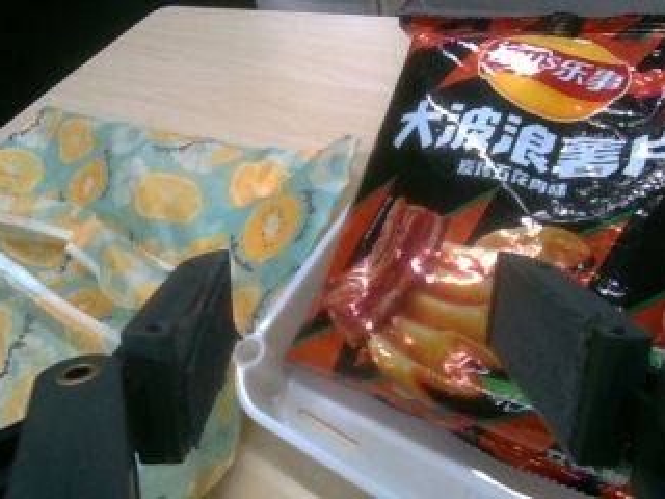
what's the real distance the packet near column 547, row 198 to the spot at pixel column 23, row 192
In meters, please. Number only.
=> 0.41
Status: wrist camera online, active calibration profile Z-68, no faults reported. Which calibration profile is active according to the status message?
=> Z-68
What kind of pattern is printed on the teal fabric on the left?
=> Yellow and orange citrus fruit
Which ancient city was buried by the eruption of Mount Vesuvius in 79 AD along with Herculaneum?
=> Pompeii
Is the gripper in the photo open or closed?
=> The gripper is open, with a wide gap between its jaws.
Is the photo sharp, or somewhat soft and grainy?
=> Somewhat soft and grainy
